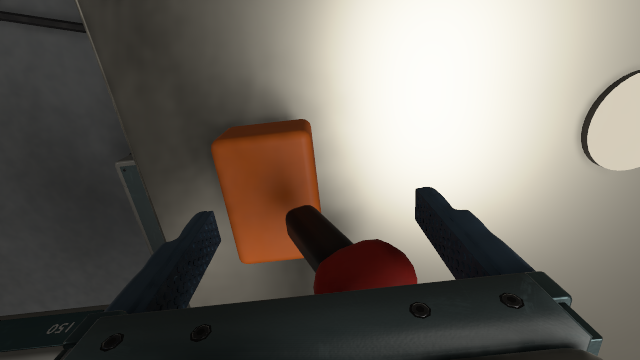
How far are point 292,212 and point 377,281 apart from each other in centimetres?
9.4

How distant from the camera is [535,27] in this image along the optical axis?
0.279m

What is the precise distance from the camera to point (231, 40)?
10.82 inches

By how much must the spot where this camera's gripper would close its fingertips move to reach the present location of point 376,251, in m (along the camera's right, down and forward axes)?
(0.028, 0.013, -0.030)

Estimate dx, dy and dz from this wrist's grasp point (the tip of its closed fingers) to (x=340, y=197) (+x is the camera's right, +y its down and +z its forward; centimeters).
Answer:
(2.7, 0.1, 17.9)

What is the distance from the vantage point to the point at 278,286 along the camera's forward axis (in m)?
0.389

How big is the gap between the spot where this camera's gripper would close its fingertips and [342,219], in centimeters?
19.5

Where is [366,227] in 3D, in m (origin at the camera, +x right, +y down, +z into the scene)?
(0.058, 0.059, 0.358)

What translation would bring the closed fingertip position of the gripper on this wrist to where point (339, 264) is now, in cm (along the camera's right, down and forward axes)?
(1.1, 1.8, -3.3)

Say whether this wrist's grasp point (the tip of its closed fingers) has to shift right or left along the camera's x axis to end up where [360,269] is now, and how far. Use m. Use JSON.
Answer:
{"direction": "right", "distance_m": 0.020}

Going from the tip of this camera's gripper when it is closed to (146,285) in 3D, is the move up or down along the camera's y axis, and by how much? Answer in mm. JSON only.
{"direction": "down", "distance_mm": 18}

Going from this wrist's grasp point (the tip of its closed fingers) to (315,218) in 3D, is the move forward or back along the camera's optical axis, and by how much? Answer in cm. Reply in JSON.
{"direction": "forward", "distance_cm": 2.8}

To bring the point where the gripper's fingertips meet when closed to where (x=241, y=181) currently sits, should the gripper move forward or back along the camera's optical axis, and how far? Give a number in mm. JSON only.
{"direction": "forward", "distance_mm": 70}

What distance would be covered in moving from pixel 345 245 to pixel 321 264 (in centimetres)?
2.6

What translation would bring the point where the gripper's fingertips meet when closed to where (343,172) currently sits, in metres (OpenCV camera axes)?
(0.029, -0.028, 0.167)

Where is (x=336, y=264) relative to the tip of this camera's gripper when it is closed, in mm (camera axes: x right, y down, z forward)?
(10, 18, -33)

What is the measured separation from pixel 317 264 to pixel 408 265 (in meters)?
0.051

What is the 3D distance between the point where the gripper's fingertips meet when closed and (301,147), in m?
0.077

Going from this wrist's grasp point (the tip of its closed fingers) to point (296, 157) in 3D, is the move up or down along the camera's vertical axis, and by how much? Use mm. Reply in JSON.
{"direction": "up", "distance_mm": 37}

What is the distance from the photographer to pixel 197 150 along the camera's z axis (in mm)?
314
